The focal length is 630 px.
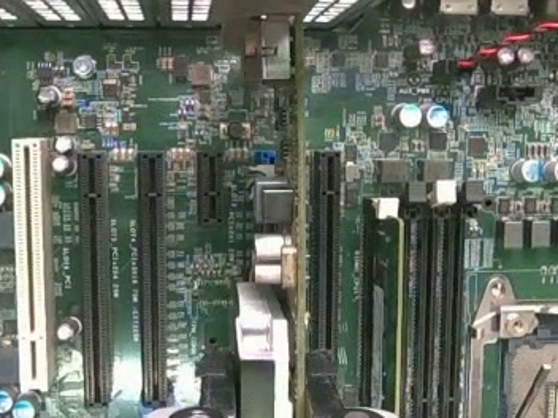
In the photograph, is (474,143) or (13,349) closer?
(13,349)

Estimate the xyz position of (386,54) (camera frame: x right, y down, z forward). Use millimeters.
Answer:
(39, -56, 228)

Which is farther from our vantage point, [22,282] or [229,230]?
[229,230]

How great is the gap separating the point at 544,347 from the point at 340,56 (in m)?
0.136

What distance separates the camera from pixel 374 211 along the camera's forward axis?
0.222 meters

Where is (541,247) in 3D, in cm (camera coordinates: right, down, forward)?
(9.9, 1.5, 24.6)

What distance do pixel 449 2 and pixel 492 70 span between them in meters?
0.033

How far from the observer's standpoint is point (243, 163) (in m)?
0.226

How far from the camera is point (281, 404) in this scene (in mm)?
139

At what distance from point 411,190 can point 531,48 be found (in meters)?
0.074

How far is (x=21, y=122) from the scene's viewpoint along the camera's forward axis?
0.211 meters

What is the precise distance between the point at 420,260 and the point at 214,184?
0.268ft

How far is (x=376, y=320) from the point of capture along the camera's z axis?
0.233 meters

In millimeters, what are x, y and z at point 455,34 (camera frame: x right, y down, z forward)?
(64, -64, 230)

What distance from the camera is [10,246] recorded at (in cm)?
21.0

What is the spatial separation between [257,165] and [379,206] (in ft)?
0.148

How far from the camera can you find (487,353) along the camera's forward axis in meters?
0.247

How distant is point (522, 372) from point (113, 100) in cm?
18.5

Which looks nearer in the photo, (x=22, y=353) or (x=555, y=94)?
(x=22, y=353)

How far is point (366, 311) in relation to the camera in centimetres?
23.6

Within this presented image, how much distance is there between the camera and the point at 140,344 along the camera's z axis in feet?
0.742
